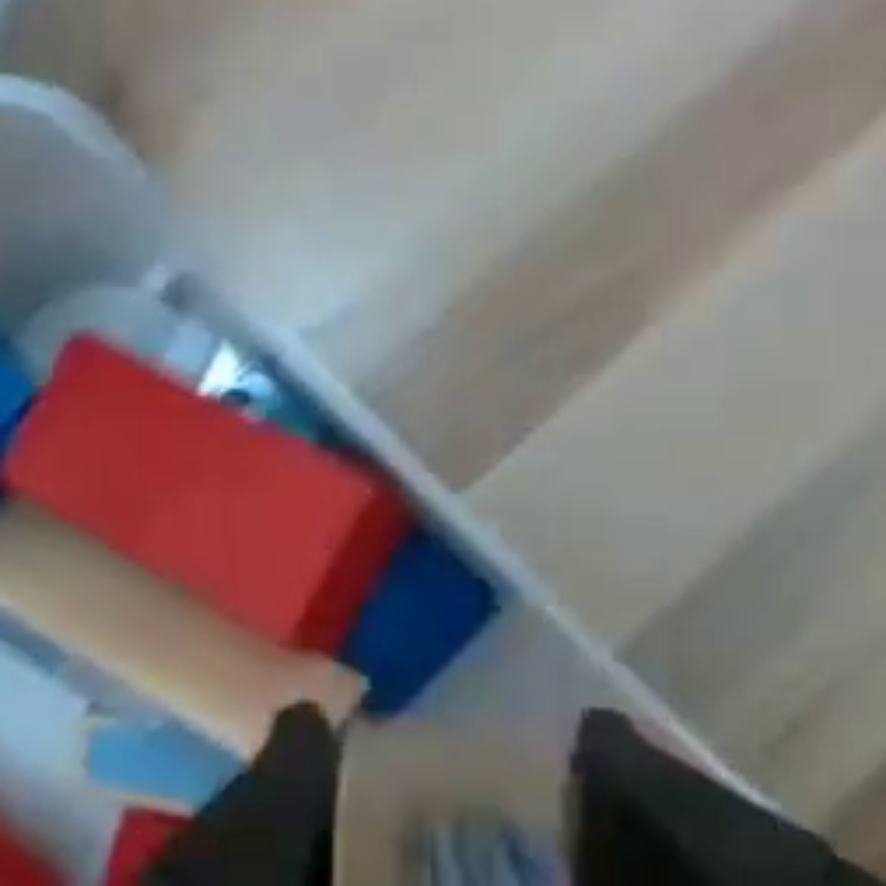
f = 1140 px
Right or left? Which way must the red block at 204,492 be moved for it to appear horizontally centred in the photo?
Answer: right
With fingers that open to 2.8 in, is the red block at 204,492 too wide for the gripper to close around it? Reply YES or NO.
Answer: NO
